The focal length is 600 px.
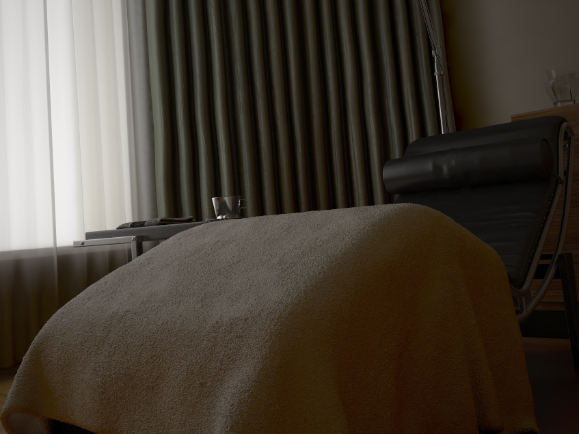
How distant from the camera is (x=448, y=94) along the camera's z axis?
304cm

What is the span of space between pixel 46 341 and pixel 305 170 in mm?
1994

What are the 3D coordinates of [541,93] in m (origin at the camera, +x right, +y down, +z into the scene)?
(1.26, -0.61, 2.98)

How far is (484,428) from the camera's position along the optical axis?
1125 millimetres

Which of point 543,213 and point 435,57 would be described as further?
point 435,57

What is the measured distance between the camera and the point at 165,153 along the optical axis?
2.88 metres

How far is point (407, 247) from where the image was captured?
1046 mm

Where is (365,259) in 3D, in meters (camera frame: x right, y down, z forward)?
(0.12, 0.07, 0.97)

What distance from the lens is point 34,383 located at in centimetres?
110

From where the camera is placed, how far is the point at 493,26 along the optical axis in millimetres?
3109

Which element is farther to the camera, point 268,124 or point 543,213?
point 268,124

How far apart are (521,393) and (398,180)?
3.25 ft

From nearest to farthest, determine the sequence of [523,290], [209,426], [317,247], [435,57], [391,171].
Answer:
[209,426] → [317,247] → [523,290] → [391,171] → [435,57]

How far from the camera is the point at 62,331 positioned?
43.4 inches

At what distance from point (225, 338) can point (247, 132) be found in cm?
213

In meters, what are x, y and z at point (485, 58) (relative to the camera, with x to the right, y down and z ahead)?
(1.04, -0.84, 3.15)

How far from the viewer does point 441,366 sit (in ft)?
3.52

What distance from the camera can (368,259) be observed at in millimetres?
969

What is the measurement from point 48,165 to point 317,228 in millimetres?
1773

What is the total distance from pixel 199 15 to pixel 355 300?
92.4 inches

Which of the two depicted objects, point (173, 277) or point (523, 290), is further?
point (523, 290)

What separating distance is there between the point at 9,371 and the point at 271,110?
1641 millimetres

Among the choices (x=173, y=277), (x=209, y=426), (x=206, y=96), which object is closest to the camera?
(x=209, y=426)
